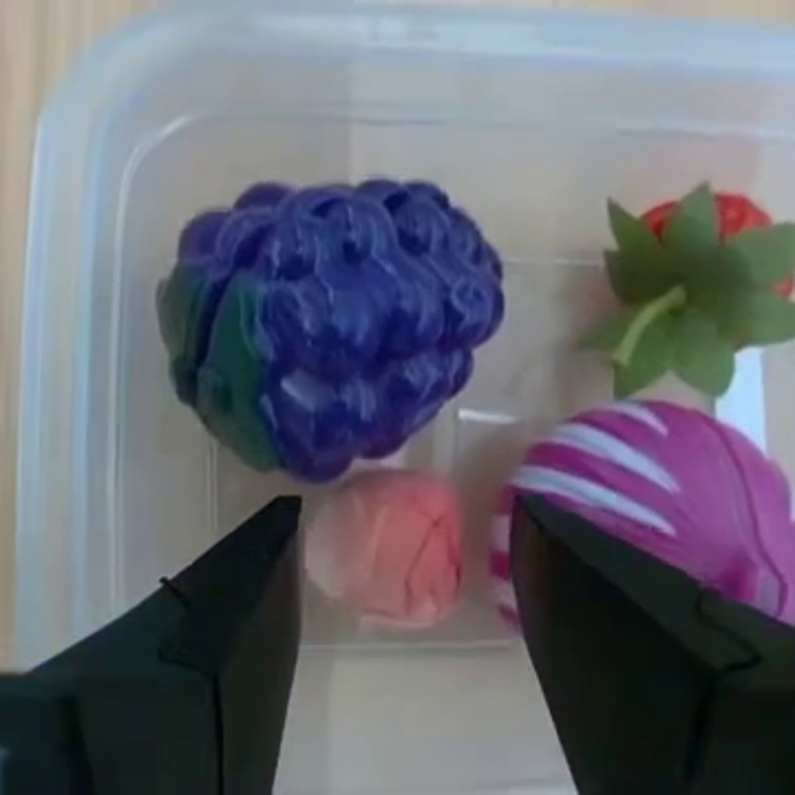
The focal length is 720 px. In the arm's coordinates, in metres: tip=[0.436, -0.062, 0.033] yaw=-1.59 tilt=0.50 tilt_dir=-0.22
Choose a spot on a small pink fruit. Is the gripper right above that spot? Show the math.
Small pink fruit: at (385, 548)
Spot straight below the gripper: (391, 520)
Offset right in the image ≈ -0.001 m
Offset up in the image ≈ -0.004 m
Image right, in the arm's axes = (cos(yaw), sin(yaw)) = (cos(-1.59), sin(-1.59)) = (-0.019, -1.000)
Image up, in the arm's axes = (-sin(yaw), cos(yaw)) = (1.000, -0.019)
Move = offset right × image right + offset up × image up = -0.001 × (-0.019, -1.000) + (-0.004) × (1.000, -0.019) = (-0.004, 0.001) m
Target = tip + move = (0.436, -0.062) + (-0.004, 0.001) = (0.432, -0.061) m
Distance to move = √((-0.004)² + 0.001²) = 0.004 m
Lined up (within 0.02 m)? 0.004 < 0.02, so yes
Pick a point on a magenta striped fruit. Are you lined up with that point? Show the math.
Magenta striped fruit: at (656, 520)
Spot straight below the gripper: (391, 520)
Offset right in the image ≈ 0.039 m
Offset up in the image ≈ 0.001 m
Image right, in the arm's axes = (cos(yaw), sin(yaw)) = (cos(-1.59), sin(-1.59)) = (-0.019, -1.000)
Image up, in the arm's axes = (-sin(yaw), cos(yaw)) = (1.000, -0.019)
Move = offset right × image right + offset up × image up = 0.039 × (-0.019, -1.000) + 0.001 × (1.000, -0.019) = (0.000, -0.039) m
Target = tip + move = (0.436, -0.062) + (0.000, -0.039) = (0.436, -0.101) m
Distance to move = √(0.000² + (-0.039)²) = 0.039 m
Lined up (within 0.02 m)? 0.039 ≥ 0.02, so no
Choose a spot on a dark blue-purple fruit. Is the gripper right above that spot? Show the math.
Dark blue-purple fruit: at (325, 323)
Spot straight below the gripper: (391, 520)
Offset right in the image ≈ -0.013 m
Offset up in the image ≈ 0.029 m
Image right, in the arm's axes = (cos(yaw), sin(yaw)) = (cos(-1.59), sin(-1.59)) = (-0.019, -1.000)
Image up, in the arm's axes = (-sin(yaw), cos(yaw)) = (1.000, -0.019)
Move = offset right × image right + offset up × image up = -0.013 × (-0.019, -1.000) + 0.029 × (1.000, -0.019) = (0.029, 0.012) m
Target = tip + move = (0.436, -0.062) + (0.029, 0.012) = (0.465, -0.050) m
Distance to move = √(0.029² + 0.012²) = 0.031 m
Lined up (within 0.02 m)? 0.031 ≥ 0.02, so no
